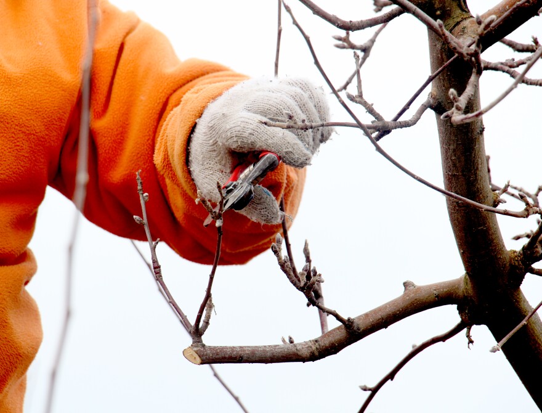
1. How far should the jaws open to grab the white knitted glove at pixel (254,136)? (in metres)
0.120 m
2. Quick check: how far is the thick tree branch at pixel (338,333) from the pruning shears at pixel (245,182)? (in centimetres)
I get 14.2 cm.
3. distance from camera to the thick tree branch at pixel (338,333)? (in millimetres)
Depth: 725 mm.
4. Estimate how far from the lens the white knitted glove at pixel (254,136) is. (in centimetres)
Its depth is about 79.6 cm.
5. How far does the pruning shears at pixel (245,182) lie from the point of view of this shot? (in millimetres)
I'd estimate 750 mm.
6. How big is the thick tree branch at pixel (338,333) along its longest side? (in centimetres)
It comes to about 22.0 cm.
